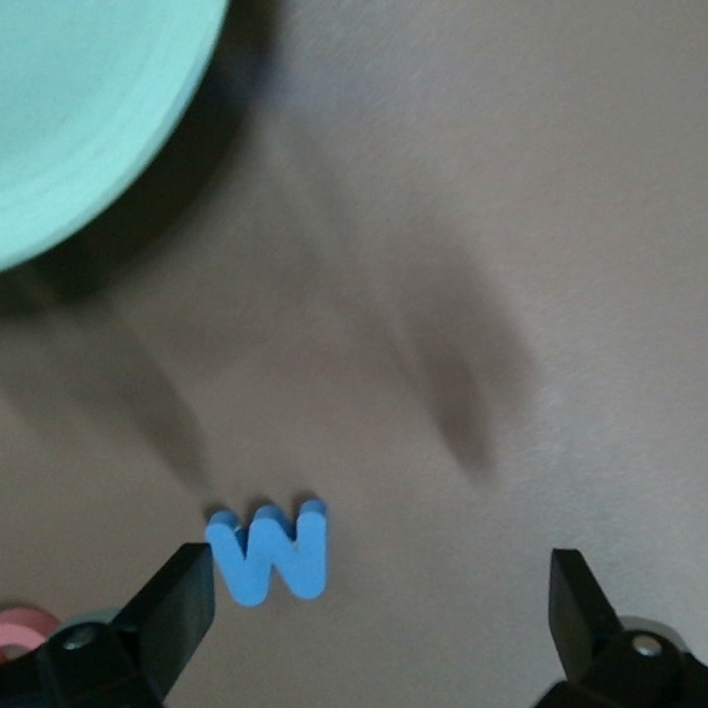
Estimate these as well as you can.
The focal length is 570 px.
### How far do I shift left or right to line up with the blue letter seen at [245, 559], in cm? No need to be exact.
5 cm left

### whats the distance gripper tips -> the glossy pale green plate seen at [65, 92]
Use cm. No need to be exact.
16 cm

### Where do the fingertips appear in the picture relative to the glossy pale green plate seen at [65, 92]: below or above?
below

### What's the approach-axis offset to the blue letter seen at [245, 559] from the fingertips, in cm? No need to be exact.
2 cm

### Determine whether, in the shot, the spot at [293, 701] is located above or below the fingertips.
below

